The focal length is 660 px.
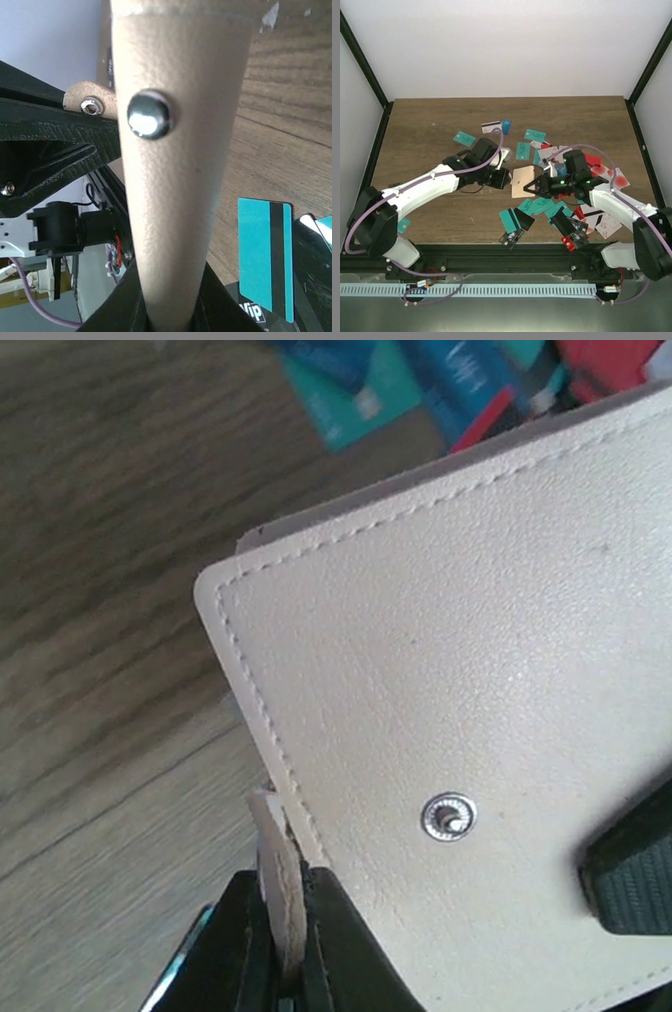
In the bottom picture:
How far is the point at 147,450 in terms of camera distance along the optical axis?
218 mm

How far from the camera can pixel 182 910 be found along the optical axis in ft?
0.699

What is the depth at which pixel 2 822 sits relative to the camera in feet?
0.616

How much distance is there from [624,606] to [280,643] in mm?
53

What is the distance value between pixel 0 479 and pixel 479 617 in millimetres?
165

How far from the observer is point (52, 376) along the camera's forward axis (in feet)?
0.667

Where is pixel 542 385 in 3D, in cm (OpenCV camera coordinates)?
(9.7, -13.7, 31.4)

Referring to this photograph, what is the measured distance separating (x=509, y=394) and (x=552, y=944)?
0.843 ft

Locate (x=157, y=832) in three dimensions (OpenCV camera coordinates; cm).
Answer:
(-5.9, 5.2, 21.1)

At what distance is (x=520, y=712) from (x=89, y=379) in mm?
184

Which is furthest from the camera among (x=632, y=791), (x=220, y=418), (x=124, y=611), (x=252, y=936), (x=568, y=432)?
(x=220, y=418)

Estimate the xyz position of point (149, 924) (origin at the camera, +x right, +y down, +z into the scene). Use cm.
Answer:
(-6.1, 8.1, 20.7)

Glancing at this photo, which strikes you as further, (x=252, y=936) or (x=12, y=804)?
(x=12, y=804)

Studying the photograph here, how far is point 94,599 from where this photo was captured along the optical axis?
206mm

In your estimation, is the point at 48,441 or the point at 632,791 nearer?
the point at 632,791

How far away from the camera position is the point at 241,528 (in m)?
0.233

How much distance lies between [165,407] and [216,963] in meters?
0.206

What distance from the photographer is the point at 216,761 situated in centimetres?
22.3

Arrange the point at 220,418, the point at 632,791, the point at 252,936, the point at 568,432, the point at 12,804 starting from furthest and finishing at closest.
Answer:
the point at 220,418, the point at 12,804, the point at 632,791, the point at 568,432, the point at 252,936

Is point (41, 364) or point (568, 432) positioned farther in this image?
point (41, 364)

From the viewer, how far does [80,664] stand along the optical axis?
0.202 m

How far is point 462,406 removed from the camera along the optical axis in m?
0.289

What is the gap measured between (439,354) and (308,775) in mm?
241
